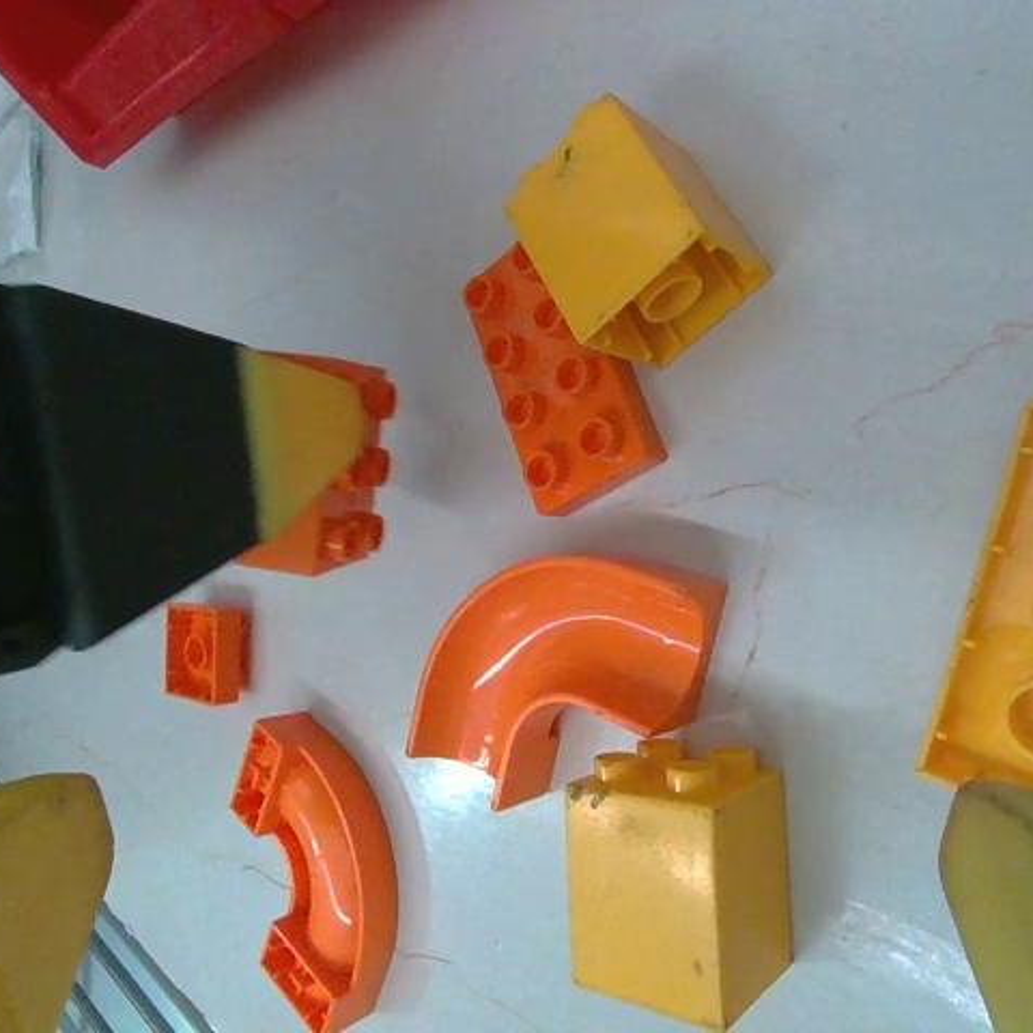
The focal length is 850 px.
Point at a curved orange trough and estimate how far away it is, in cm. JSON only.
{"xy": [607, 635], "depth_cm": 18.1}
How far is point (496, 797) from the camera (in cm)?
19.1
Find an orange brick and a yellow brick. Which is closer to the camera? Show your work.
Orange brick: pixel (573, 407), depth ≈ 19.0 cm
Yellow brick: pixel (674, 838), depth ≈ 14.7 cm
Compare the depths: 14.7 < 19.0
Answer: yellow brick
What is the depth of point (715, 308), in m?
0.176
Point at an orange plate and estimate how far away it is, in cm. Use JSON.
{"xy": [306, 795], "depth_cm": 24.2}
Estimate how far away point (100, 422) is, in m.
0.132
